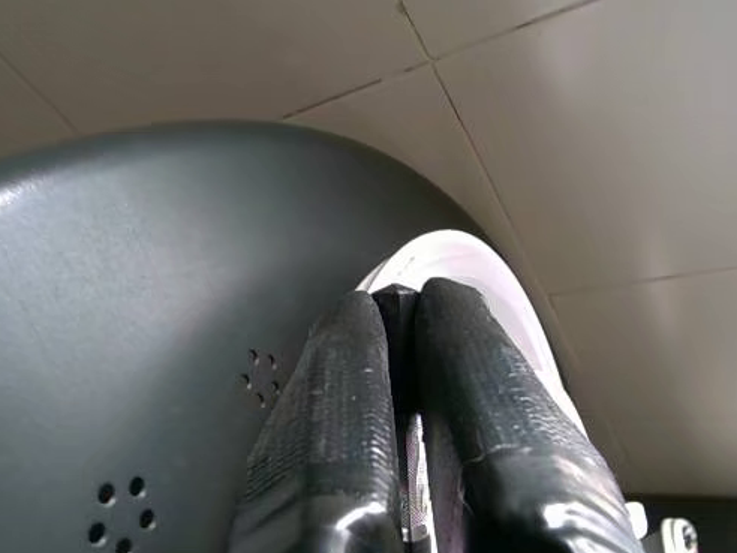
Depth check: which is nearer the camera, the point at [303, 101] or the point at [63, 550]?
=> point at [63, 550]
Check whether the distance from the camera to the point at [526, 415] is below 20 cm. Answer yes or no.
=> Yes
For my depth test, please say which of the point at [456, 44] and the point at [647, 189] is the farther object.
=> point at [647, 189]
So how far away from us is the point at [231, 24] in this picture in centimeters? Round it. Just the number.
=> 31
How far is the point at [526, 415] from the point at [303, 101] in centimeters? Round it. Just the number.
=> 30
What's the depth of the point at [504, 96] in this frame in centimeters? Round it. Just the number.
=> 31
